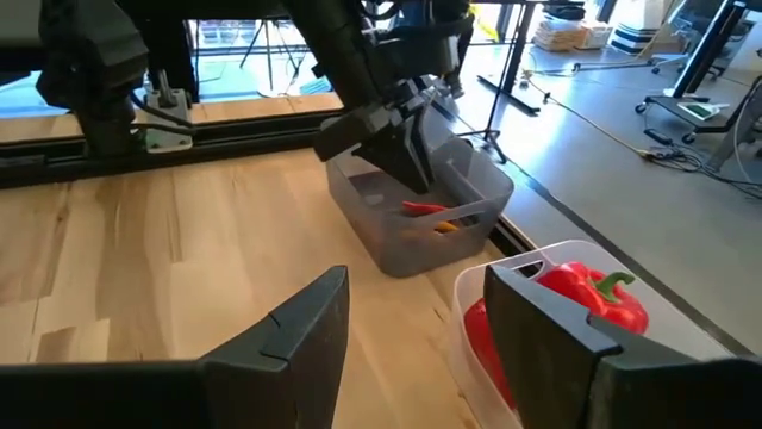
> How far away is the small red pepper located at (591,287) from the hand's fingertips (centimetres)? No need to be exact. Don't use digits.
Twenty centimetres
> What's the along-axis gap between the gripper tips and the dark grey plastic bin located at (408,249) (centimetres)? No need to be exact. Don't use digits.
Twenty-two centimetres
